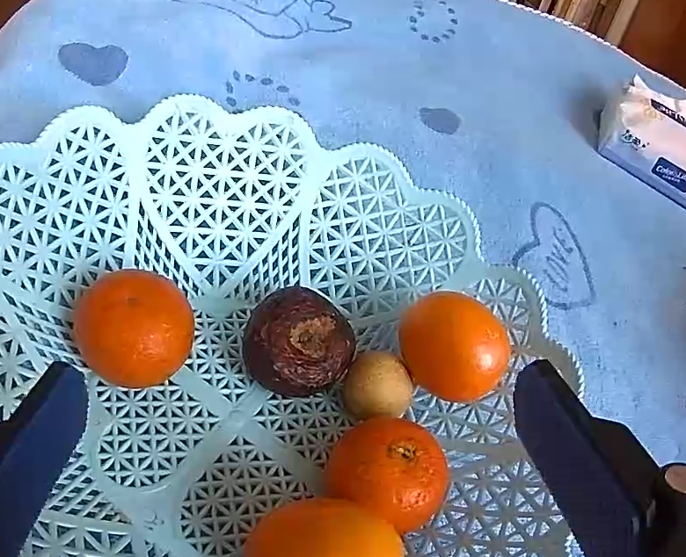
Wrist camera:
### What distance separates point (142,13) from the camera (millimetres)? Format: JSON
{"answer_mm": 261}

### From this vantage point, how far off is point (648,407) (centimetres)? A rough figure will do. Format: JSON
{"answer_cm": 24}

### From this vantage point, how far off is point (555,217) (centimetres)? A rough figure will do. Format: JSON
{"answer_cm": 32}

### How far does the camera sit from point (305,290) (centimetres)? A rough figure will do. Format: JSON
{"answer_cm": 19}

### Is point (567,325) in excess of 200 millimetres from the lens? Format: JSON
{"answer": true}

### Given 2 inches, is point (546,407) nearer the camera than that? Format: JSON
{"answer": false}

